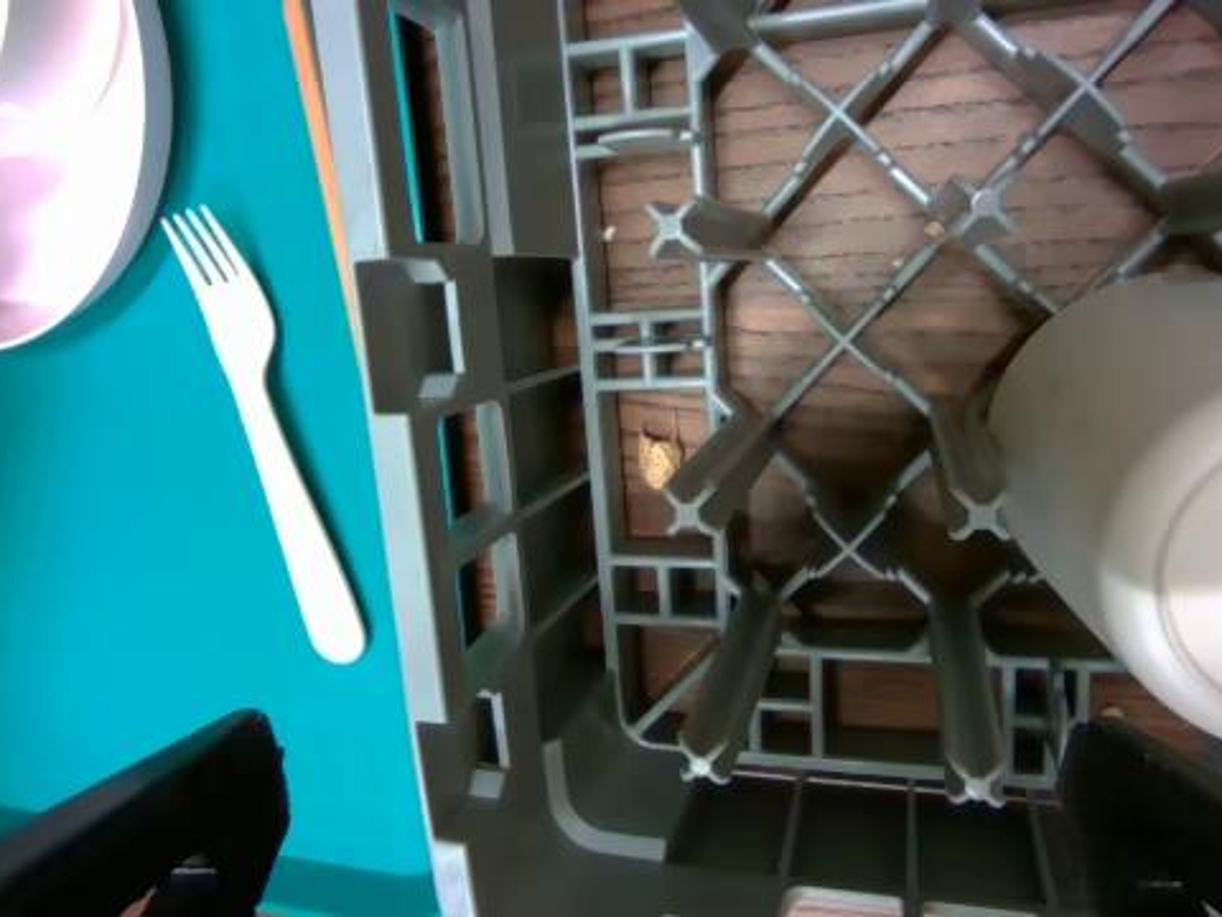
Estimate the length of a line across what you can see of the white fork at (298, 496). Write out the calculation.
Actual size ≈ 16.0 cm
Edge pixels: (196, 212), (356, 658)
Size in the image = √((356 - 196)² + (658 - 212)²) = 474 px
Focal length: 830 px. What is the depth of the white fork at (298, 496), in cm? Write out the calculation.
Distance = focal length · actual size / size in the image = 830 · 16.0 / 474 = 28.0 cm
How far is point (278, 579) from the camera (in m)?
0.300
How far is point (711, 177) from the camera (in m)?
0.223
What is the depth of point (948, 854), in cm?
20.9
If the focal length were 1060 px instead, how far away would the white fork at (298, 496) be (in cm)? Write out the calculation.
Distance = focal length · actual size / size in the image = 1060 · 16.0 / 474 = 35.8 cm
